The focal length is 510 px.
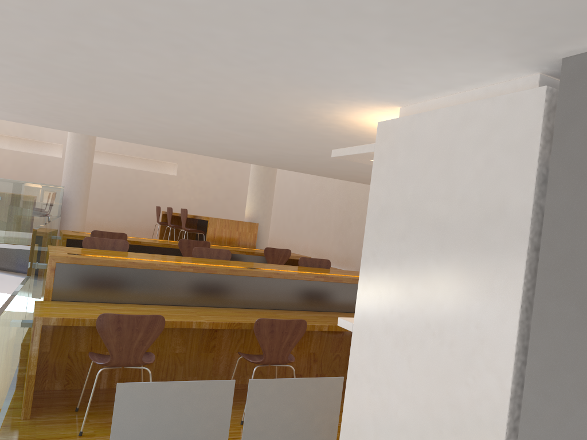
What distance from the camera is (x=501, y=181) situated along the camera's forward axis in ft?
2.16

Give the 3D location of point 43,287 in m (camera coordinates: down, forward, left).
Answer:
(0.52, 3.91, 1.92)

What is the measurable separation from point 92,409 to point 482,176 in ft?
10.6

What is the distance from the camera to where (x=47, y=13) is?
656mm

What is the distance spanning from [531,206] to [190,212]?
10486 mm

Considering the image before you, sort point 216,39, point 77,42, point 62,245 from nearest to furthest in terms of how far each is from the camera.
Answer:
point 216,39 → point 77,42 → point 62,245

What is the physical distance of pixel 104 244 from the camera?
4473mm

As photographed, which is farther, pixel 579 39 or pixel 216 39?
pixel 216 39

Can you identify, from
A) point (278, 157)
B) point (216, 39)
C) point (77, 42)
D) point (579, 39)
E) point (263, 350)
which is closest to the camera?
point (579, 39)

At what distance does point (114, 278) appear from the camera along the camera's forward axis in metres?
3.67

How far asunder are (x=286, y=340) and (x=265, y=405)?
1.30 metres

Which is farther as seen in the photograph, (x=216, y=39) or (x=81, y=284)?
(x=81, y=284)

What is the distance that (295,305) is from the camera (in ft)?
14.2

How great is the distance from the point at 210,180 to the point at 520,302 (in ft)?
34.8

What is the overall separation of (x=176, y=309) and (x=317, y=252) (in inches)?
232

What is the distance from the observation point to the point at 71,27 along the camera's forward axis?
2.30 feet

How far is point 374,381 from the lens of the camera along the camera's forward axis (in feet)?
2.77

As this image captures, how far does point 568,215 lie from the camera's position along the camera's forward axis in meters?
0.57

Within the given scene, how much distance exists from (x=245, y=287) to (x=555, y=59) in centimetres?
367

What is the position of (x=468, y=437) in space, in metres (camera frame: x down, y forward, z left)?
(0.28, 0.66, -0.23)

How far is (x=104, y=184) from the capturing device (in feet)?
32.9

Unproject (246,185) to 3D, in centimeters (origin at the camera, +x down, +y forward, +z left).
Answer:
(-77, 1134, 104)
